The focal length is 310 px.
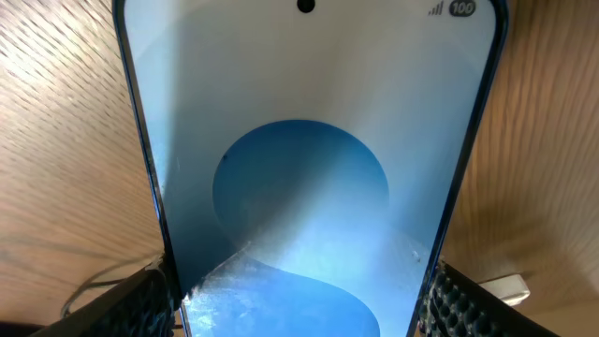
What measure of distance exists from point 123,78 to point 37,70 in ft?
0.099

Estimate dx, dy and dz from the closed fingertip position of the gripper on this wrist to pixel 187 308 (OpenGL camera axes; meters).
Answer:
(-0.036, -0.011, -0.001)

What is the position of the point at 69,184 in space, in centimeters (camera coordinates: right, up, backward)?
(-13.1, -0.9, -16.9)

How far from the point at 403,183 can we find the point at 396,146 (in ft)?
0.034

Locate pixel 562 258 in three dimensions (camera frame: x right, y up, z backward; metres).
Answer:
(0.353, -0.122, -0.408)

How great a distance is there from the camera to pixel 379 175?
75mm

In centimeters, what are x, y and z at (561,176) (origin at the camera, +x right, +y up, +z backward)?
(20.2, -0.6, -23.5)

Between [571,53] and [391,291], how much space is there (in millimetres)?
148

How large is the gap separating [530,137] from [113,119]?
0.238 meters

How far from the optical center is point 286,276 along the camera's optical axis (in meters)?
0.089

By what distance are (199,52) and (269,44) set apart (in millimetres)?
15

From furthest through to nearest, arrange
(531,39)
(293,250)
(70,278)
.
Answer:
(70,278), (531,39), (293,250)

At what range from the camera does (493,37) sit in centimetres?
6.1

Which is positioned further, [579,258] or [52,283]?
[579,258]

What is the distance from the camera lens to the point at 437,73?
6.4cm

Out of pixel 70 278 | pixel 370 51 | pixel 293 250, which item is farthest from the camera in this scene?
pixel 70 278

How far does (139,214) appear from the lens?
20.0 centimetres

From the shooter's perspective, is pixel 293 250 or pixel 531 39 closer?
pixel 293 250

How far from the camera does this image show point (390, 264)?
8.6 cm

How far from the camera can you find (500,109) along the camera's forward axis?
169mm

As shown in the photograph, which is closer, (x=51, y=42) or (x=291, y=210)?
(x=291, y=210)

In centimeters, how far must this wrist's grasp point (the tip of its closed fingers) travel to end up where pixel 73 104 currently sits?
12.2

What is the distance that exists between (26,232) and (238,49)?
22.6cm

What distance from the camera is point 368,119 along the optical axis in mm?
69

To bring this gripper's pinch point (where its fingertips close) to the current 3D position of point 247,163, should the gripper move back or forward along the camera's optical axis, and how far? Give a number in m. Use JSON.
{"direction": "back", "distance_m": 0.021}

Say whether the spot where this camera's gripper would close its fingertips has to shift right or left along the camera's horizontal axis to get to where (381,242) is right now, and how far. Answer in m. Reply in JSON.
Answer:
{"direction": "right", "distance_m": 0.023}

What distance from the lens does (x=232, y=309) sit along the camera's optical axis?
0.096 m
